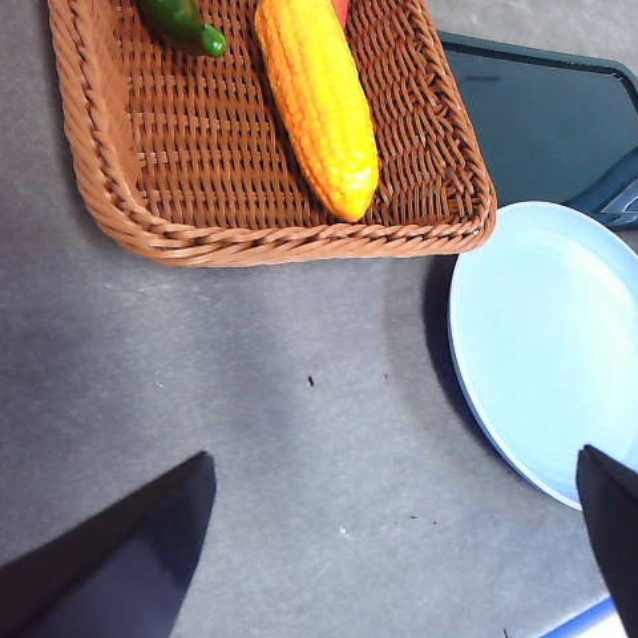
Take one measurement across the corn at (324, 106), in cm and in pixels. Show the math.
Physical span ~ 4.5 cm
Edge pixels: (281, 116), (366, 98)
Span in pixels = sqrt((366 - 281)**2 + (116 - 98)**2) = 87 px
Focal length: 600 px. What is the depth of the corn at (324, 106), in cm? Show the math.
Distance from the camera = focal length * physical span / span in pixels = 600 * 4.5 / 87 = 31.0 cm
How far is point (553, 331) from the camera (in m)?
0.392
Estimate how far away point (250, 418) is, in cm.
27.6
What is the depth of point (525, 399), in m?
0.359
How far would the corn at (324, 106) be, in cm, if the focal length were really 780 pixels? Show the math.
Distance from the camera = focal length * physical span / span in pixels = 780 * 4.5 / 87 = 40.3 cm
